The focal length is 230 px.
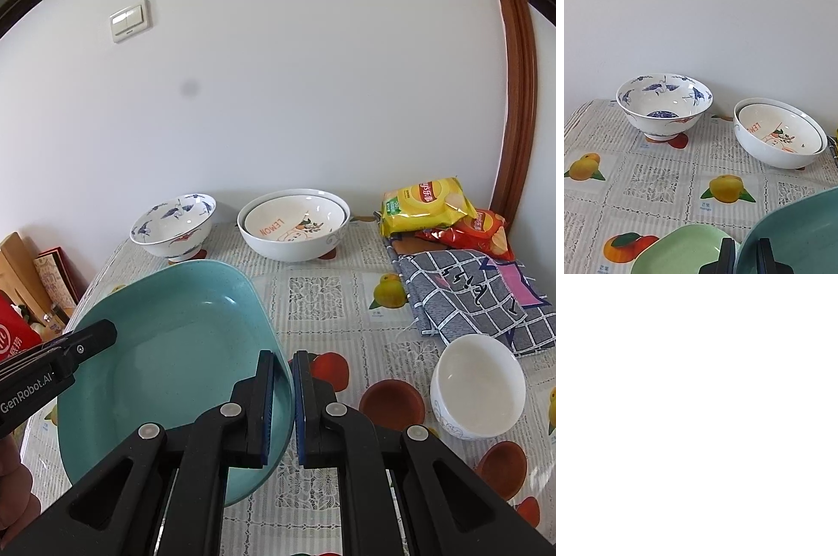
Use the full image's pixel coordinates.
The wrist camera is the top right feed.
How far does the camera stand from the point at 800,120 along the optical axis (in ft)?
1.587

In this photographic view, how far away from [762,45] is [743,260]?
45.9cm

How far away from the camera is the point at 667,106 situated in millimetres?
495

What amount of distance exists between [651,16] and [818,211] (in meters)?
0.477

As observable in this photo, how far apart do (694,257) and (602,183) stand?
0.612 ft

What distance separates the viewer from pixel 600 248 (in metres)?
0.253

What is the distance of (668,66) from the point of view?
50.1 centimetres

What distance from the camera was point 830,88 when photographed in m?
0.494

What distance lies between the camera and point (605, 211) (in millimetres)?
298

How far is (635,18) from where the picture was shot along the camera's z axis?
1.450 feet

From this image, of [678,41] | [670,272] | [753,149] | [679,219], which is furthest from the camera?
[678,41]

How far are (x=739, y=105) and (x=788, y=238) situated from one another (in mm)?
363

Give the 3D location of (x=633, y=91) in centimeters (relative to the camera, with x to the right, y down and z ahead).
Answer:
(-13.9, -9.5, 45.1)

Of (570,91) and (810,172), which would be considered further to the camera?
(570,91)

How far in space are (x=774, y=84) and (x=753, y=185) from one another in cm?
25.9

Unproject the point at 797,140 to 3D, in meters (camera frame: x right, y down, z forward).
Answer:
(0.208, 0.003, 0.474)

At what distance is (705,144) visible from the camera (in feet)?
1.464

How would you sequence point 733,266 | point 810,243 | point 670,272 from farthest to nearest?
point 670,272 > point 810,243 > point 733,266

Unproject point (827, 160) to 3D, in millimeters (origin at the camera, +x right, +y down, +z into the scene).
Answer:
(288, 46, 472)

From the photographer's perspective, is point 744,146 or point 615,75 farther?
point 615,75

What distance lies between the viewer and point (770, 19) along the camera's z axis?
428 millimetres

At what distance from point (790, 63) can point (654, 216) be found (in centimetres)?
41.8

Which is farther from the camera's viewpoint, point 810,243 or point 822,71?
point 822,71
